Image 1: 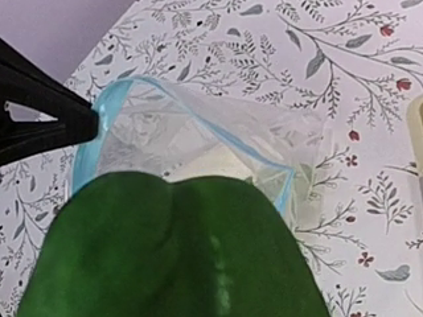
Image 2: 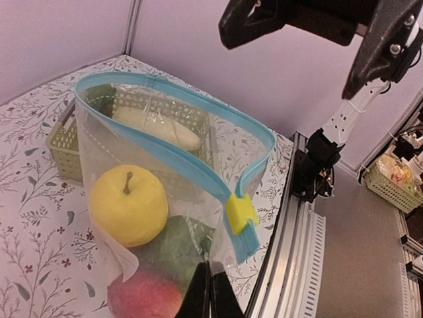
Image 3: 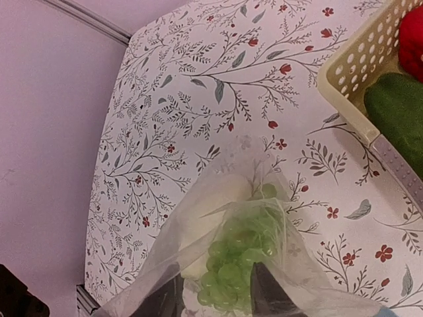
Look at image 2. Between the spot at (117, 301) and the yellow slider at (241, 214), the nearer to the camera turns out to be the yellow slider at (241, 214).
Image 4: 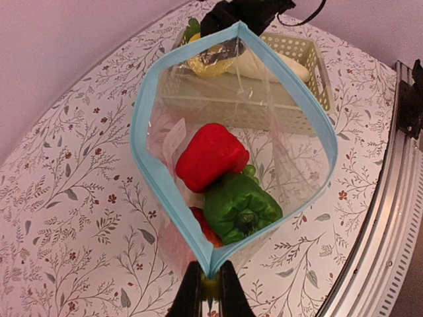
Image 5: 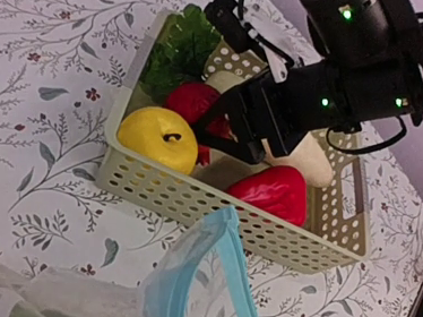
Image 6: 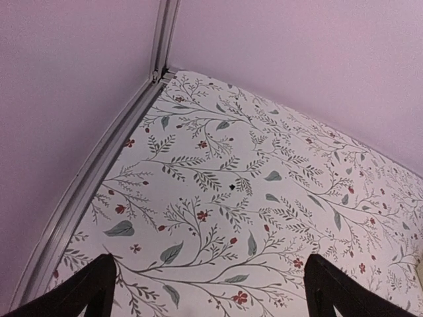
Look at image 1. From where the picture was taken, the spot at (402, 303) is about 322 mm away.
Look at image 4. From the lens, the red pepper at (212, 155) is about 261 mm away.
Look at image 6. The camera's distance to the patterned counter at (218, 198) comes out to 284 mm.
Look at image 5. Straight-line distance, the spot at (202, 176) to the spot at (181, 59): 133 mm.
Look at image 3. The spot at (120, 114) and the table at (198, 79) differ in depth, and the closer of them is the table at (198, 79).
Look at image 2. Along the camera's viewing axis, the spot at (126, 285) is 185 mm out.
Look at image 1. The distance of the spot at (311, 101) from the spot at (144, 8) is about 331 mm.
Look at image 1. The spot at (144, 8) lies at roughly 653 mm from the camera.
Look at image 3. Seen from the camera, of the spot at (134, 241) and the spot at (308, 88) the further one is the spot at (134, 241).
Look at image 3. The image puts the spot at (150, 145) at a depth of 376 mm.
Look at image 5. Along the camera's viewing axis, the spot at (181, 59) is 421 mm out.
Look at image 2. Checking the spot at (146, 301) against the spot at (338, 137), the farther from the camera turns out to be the spot at (338, 137).
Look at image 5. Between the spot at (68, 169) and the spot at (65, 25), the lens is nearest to the spot at (68, 169).
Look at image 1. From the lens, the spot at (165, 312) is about 68 mm away.
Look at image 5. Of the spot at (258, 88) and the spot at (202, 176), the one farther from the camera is the spot at (202, 176).
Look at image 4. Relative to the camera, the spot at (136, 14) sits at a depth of 562 mm.
